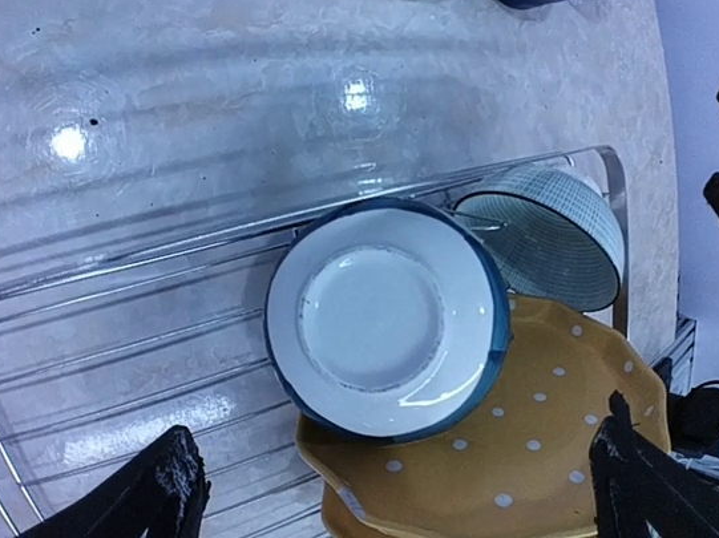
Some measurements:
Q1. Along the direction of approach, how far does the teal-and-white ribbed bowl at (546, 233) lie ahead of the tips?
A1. 7.4 inches

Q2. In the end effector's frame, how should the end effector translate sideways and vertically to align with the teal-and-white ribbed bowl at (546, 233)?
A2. right by 3.9 inches and down by 1.8 inches

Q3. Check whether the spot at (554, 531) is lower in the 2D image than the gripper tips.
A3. yes

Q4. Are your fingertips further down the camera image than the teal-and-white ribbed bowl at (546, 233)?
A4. yes

